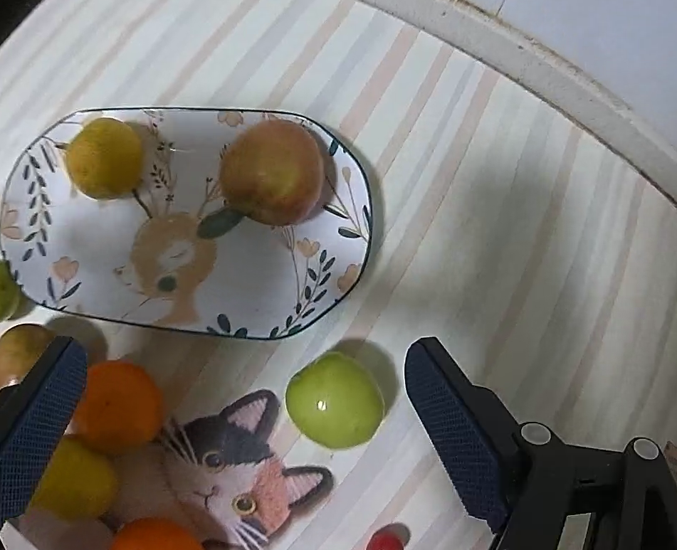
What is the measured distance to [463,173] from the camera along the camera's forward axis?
1.094 feet

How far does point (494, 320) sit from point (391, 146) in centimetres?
15.3

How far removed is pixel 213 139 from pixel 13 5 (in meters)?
0.336

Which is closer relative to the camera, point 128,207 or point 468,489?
point 468,489

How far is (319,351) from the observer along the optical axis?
0.987ft

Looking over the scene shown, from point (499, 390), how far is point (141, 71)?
1.289 ft

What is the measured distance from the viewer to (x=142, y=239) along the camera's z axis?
294 mm

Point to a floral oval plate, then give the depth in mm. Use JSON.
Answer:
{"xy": [77, 278], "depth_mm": 281}

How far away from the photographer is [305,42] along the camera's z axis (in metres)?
0.343

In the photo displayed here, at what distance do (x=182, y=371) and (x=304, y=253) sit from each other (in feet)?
0.388

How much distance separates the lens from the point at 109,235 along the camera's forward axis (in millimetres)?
292

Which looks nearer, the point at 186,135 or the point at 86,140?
the point at 86,140

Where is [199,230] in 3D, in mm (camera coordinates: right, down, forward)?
(-98, -31, 299)

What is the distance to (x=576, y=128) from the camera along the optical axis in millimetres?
353

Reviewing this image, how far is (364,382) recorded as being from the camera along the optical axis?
0.840 ft

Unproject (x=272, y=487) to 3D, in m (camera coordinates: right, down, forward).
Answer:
(-0.039, 0.150, 0.282)

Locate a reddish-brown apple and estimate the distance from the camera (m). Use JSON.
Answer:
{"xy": [273, 171], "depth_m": 0.250}

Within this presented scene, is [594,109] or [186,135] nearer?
[186,135]

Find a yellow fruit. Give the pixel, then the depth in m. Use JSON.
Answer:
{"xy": [104, 159], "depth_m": 0.252}

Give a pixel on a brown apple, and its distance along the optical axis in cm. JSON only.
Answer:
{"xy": [17, 353], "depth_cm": 22.5}

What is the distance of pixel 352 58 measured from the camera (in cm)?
34.3
